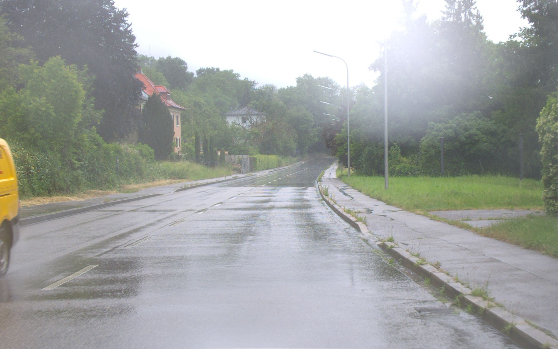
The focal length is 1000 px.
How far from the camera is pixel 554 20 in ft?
191

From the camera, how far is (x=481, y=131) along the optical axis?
62.9m

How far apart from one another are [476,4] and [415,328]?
2655 inches

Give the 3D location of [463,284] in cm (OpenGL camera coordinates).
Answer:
(214, -129, -1143)

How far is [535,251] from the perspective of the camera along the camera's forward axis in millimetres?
14751

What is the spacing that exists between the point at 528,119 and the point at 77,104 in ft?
120

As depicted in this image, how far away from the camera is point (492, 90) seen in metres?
73.4

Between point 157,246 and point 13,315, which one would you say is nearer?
point 13,315

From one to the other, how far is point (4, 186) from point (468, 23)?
2569 inches

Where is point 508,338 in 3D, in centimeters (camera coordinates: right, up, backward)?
(197, -142, -849)

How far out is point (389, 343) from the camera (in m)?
8.64

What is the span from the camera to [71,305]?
10.6 meters

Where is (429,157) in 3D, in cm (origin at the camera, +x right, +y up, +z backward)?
(995, 88, -6490)

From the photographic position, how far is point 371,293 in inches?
449

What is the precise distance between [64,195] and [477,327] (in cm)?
2950

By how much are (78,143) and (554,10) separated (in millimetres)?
31756

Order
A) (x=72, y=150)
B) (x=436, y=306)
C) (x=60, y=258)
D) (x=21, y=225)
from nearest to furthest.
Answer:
(x=436, y=306) < (x=21, y=225) < (x=60, y=258) < (x=72, y=150)

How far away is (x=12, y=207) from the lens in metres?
13.1

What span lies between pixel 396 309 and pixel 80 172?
3499 cm

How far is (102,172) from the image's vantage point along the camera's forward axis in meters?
48.9

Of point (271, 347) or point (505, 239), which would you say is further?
point (505, 239)

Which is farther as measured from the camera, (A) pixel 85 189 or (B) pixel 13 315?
(A) pixel 85 189

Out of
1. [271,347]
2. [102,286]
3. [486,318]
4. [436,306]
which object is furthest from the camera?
[102,286]
